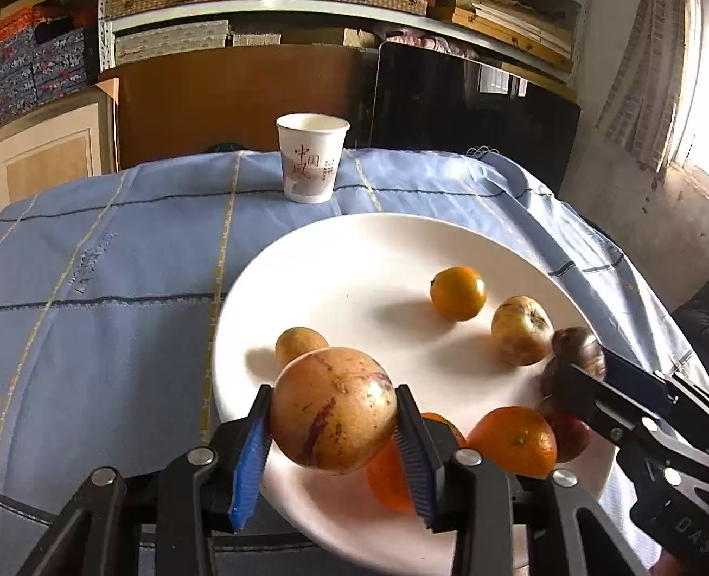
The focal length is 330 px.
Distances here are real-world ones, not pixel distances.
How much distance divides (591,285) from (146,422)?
0.404m

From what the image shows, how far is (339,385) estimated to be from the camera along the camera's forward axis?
9.8 cm

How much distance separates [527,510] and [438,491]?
26mm

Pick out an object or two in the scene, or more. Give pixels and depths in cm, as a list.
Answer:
- paper cup (311,158): 30.9 cm
- round tan fruit (333,408): 9.4 cm
- white plate (338,258): 24.5 cm
- blue cloth (94,258): 23.8 cm

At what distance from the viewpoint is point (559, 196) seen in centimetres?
141.4

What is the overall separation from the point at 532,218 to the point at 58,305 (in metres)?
0.520

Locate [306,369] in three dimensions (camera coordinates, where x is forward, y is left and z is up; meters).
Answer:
(0.104, 0.015, -0.026)

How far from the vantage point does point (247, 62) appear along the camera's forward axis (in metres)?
0.869

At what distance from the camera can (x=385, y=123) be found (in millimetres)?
1043

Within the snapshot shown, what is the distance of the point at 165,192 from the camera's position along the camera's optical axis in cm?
33.3

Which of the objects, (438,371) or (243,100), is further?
(243,100)

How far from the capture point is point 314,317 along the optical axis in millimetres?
215

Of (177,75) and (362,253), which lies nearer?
(362,253)

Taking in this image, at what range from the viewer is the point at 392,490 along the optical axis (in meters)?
0.116

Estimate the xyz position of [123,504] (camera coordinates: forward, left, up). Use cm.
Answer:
(5.4, 5.6, -5.2)

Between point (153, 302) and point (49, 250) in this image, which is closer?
point (153, 302)

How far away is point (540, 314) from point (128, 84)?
1250mm

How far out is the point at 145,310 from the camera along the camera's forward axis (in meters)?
0.207
